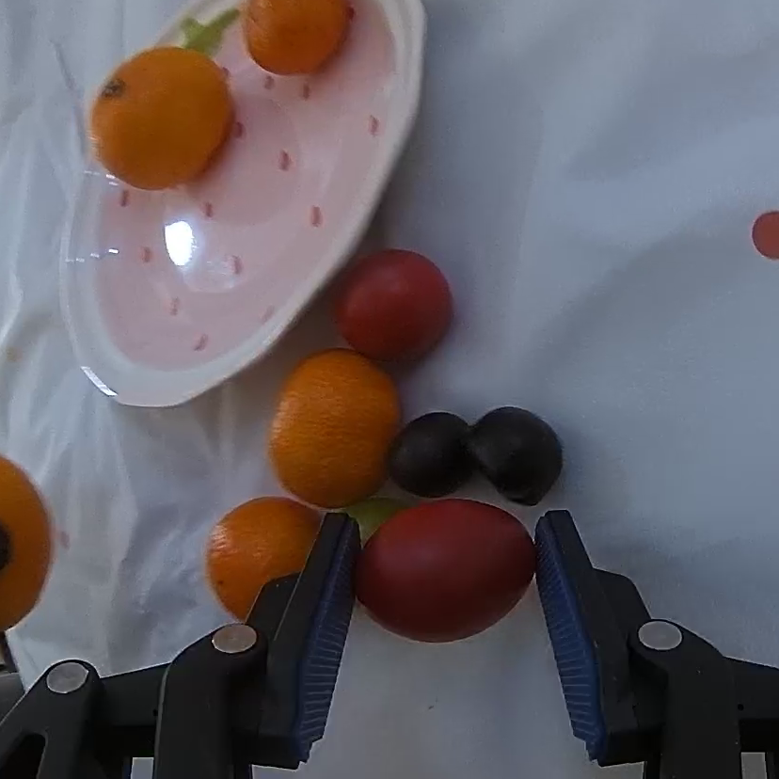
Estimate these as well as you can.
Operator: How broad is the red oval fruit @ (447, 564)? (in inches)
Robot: 1.3
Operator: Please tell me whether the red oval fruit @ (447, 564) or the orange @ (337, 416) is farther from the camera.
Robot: orange
